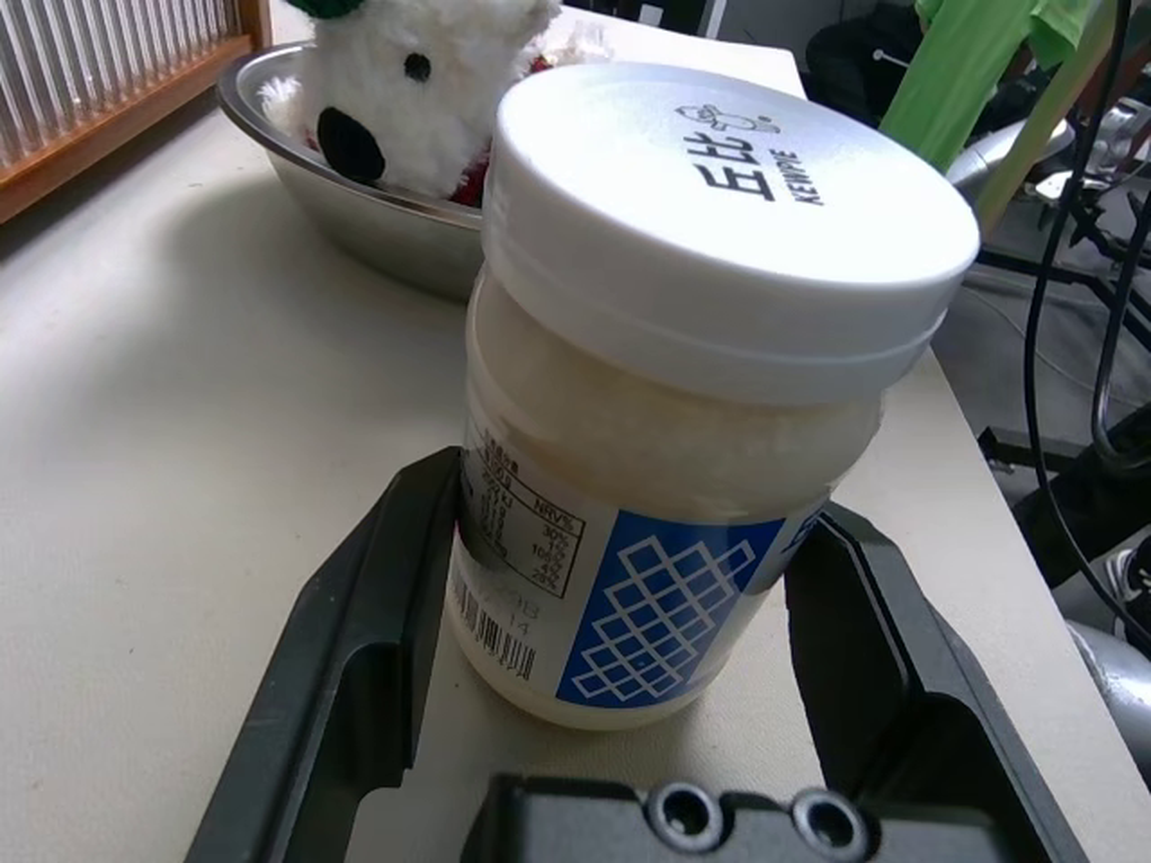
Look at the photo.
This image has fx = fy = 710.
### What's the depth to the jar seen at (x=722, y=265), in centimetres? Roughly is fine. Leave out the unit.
6

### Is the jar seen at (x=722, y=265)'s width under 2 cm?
No

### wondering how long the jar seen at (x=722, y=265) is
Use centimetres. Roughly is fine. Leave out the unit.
10

